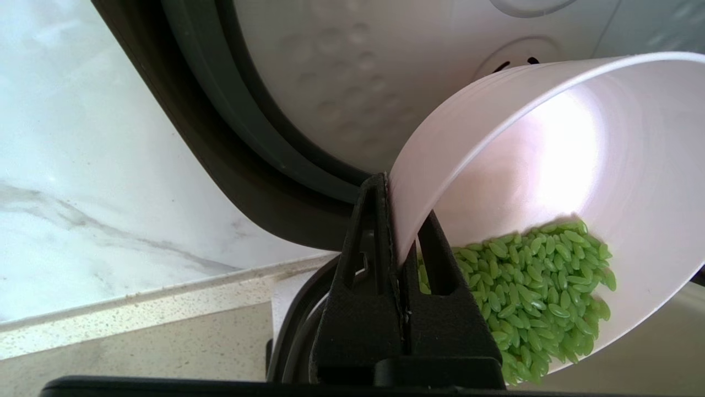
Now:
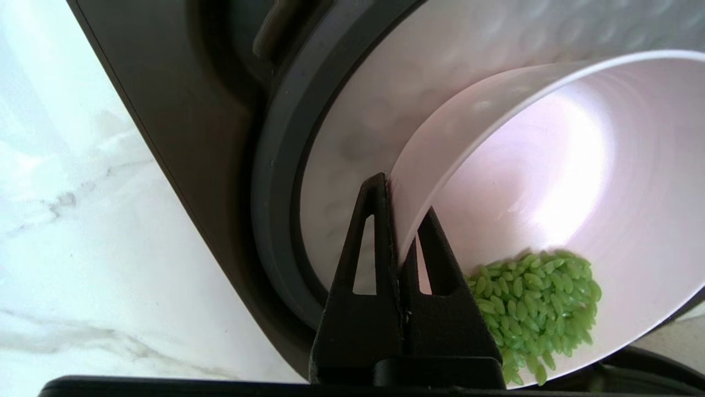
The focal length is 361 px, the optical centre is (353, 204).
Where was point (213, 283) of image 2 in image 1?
[156, 143]
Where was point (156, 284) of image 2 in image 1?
[87, 140]
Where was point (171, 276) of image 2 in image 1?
[104, 131]
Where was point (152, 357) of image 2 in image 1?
[90, 225]
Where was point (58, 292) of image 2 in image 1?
out of view
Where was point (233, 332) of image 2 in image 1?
[183, 202]
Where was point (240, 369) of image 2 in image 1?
[192, 243]
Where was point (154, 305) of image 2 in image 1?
[87, 165]
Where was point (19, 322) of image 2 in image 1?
out of view
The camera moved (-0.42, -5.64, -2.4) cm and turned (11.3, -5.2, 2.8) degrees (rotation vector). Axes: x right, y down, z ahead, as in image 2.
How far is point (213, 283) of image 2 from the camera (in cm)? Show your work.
Match in image 1: (156, 143)
Lens distortion: small
Corrected for the turn = (156, 143) rotated by (-11.3, 5.2, -2.8) degrees = (198, 224)
Disparity in y = 224 − 283 = -59 px
Pixels from centre = 224 − 204 = 20 px
Depth = (focal length × move down − pixels from centre × move ahead) / disparity = (361 × (-5.64) − 20 × (-2.4)) / (-59) = (-2036.04 − (-48)) / (-59) = -1988.04 / (-59) = 33.7 cm
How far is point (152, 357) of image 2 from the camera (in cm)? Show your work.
Match in image 1: (90, 225)
Lens distortion: small
Corrected for the turn = (90, 225) rotated by (-11.3, 5.2, -2.8) degrees = (132, 307)
Disparity in y = 307 − 357 = -50 px
Pixels from centre = 307 − 204 = 103 px
Depth = (focal length × move down − pixels from centre × move ahead) / disparity = (361 × (-5.64) − 103 × (-2.4)) / (-50) = (-2036.04 − (-247.2)) / (-50) = -1788.84 / (-50) = 35.8 cm
